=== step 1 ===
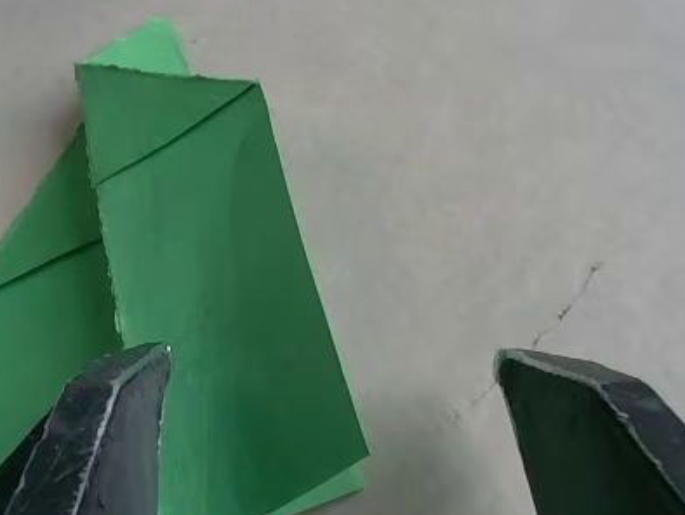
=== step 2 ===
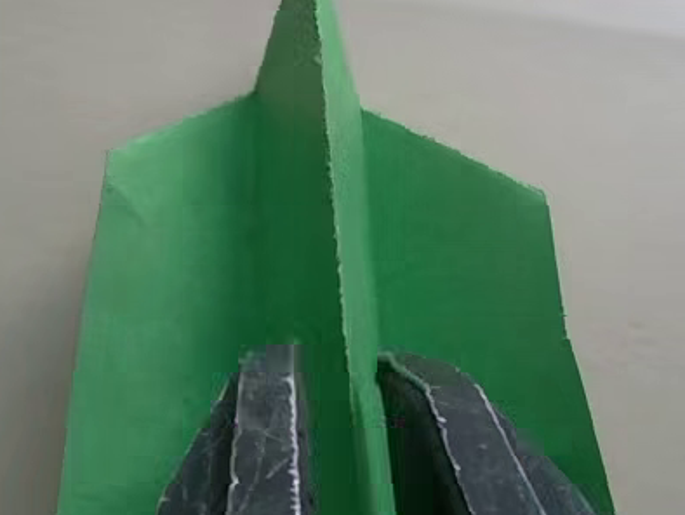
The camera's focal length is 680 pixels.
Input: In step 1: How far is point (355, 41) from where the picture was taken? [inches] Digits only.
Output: 6.8
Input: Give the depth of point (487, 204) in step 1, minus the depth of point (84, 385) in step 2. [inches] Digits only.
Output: 1.6
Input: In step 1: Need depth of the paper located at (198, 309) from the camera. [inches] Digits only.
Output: 4.9
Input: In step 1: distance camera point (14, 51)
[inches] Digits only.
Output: 7.9
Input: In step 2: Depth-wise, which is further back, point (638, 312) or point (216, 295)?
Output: point (638, 312)
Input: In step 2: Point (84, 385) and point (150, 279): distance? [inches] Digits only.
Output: 0.8
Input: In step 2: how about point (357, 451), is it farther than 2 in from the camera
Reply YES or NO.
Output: YES
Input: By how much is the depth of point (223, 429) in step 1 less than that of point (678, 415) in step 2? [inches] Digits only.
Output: 0.9
